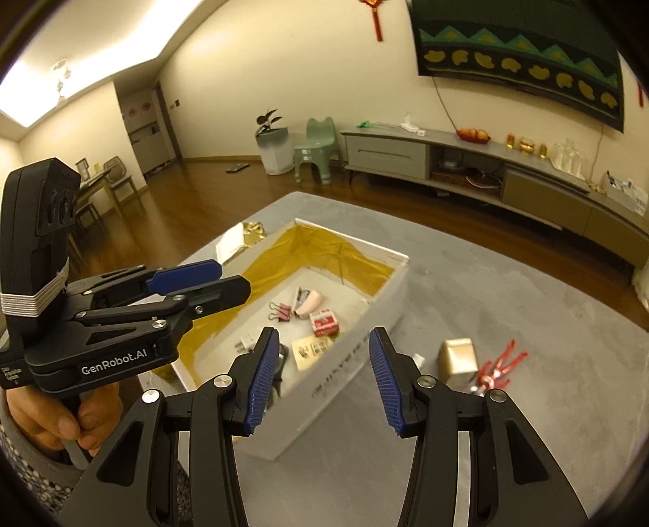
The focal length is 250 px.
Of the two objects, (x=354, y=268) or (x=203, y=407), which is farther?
(x=354, y=268)

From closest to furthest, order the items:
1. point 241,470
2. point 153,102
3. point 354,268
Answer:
point 241,470 → point 354,268 → point 153,102

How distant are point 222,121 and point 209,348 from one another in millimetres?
3519

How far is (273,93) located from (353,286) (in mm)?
2513

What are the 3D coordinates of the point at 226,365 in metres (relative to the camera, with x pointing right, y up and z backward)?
(-0.153, -0.158, -0.366)

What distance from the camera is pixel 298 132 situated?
2.223m

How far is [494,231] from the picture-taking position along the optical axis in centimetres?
120.4

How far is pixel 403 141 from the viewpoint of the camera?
1335 mm

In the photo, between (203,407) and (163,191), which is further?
(163,191)

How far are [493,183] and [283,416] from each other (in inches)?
62.96

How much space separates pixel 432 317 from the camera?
38.1 cm

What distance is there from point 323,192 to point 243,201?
0.702 m

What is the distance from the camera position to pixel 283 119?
222.8 cm

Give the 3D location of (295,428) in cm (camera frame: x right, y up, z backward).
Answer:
(-3.0, -19.0, -25.2)

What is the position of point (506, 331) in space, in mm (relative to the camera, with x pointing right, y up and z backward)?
(308, -105, -322)

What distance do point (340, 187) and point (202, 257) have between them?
4.883 feet

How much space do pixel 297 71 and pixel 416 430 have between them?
2507 millimetres

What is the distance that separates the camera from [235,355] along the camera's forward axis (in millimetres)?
380

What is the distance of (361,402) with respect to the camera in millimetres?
299

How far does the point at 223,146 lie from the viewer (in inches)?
127.61

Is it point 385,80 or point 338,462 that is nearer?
point 338,462

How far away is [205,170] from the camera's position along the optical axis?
10.656 ft

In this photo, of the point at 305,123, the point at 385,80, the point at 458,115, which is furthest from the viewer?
the point at 305,123
